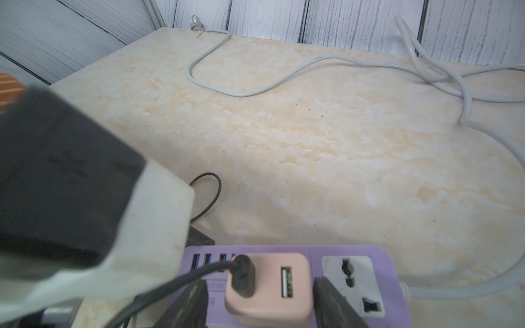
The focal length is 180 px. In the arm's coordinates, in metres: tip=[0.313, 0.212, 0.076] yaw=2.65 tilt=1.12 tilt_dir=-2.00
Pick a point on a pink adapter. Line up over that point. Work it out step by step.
Pink adapter: at (269, 309)
Spot straight below the gripper: (260, 276)
Error right in the image ~ 0.006 m
Error up in the image ~ -0.013 m
Image right, in the arm's axes = (cos(yaw), sin(yaw)) = (cos(2.65), sin(2.65)) = (-0.882, 0.472)
Image up, in the arm's axes = (-sin(yaw), cos(yaw)) = (-0.472, -0.882)
Move = error right * image right + error up * image up = 0.006 * (-0.882, 0.472) + (-0.013) * (-0.472, -0.882) = (0.001, 0.014) m
Target = tip + move = (0.313, 0.212) + (0.001, 0.014) = (0.314, 0.226) m
Distance to move = sqrt(0.001**2 + 0.014**2) = 0.014 m
Lined up before the move (within 0.02 m)? 0.014 < 0.02, so yes
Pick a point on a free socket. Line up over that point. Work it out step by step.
Free socket: at (352, 281)
Spot straight below the gripper: (260, 276)
Error right in the image ~ 0.051 m
Error up in the image ~ 0.001 m
Image right, in the arm's axes = (cos(yaw), sin(yaw)) = (cos(2.65), sin(2.65)) = (-0.882, 0.472)
Image up, in the arm's axes = (-sin(yaw), cos(yaw)) = (-0.472, -0.882)
Move = error right * image right + error up * image up = 0.051 * (-0.882, 0.472) + 0.001 * (-0.472, -0.882) = (-0.045, 0.023) m
Target = tip + move = (0.313, 0.212) + (-0.045, 0.023) = (0.268, 0.235) m
Distance to move = sqrt((-0.045)**2 + 0.023**2) = 0.051 m
Lined up before the move (within 0.02 m)? 0.051 >= 0.02, so no
